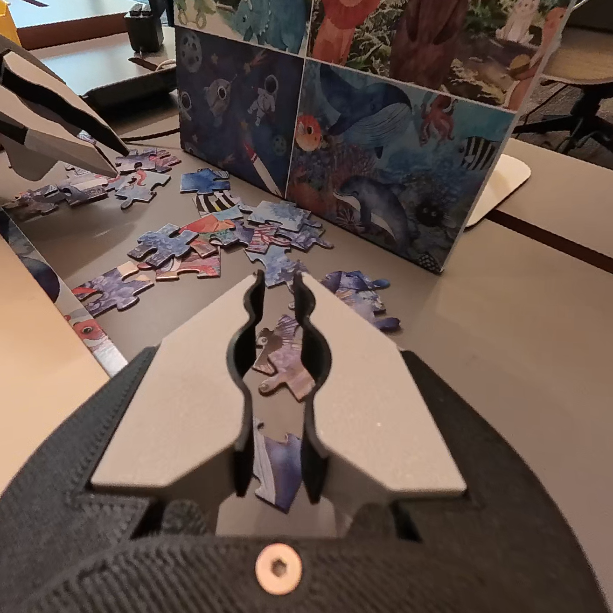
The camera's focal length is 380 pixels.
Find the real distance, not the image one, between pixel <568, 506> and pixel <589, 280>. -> Pixel <568, 506> and pixel <589, 280> sit about 179 millimetres from each other.
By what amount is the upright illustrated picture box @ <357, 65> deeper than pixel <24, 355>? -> From the camera, the upright illustrated picture box @ <357, 65> is more distant than pixel <24, 355> by 42 millimetres.
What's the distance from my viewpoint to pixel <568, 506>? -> Pixel <568, 506> appears at a camera distance of 182 millimetres.
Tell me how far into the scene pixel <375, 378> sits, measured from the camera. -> Seen from the camera, pixel <375, 378> lies at a depth of 87 millimetres.
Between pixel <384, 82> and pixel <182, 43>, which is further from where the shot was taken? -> Of pixel <182, 43> and pixel <384, 82>, the one with the larger depth is pixel <182, 43>.
